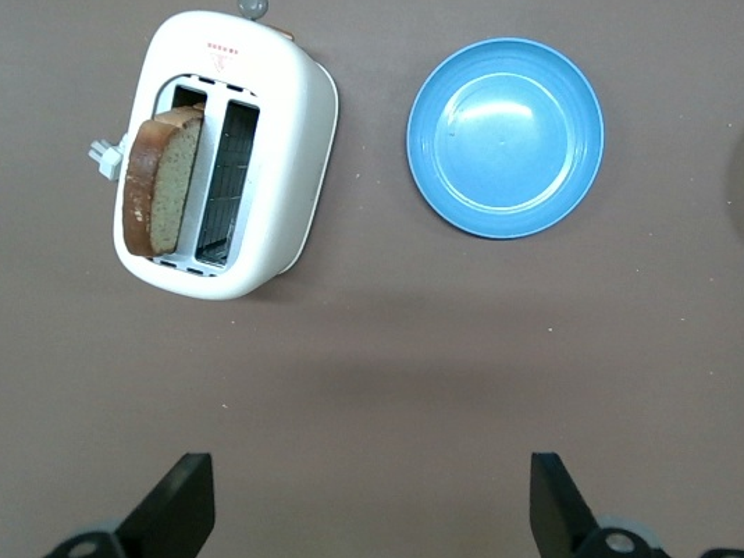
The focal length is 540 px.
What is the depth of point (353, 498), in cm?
63.5
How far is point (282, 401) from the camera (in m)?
0.617
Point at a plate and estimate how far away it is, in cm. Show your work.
Location: (506, 123)
Opposite edges: (505, 38), (505, 238)
Apparent size = 238 - 38 = 200 px
Real size ≈ 19.9 cm
Distance = focal length * real size / apparent size = 540 * 19.9 / 200 = 53.7 cm
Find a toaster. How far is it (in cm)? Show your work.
Location: (269, 102)
Opposite edges: (148, 282), (289, 35)
Apparent size = sqrt((289 - 148)^2 + (282 - 35)^2) = 284 px
Real size ≈ 22.2 cm
Distance = focal length * real size / apparent size = 540 * 22.2 / 284 = 42.2 cm
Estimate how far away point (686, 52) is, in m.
0.549
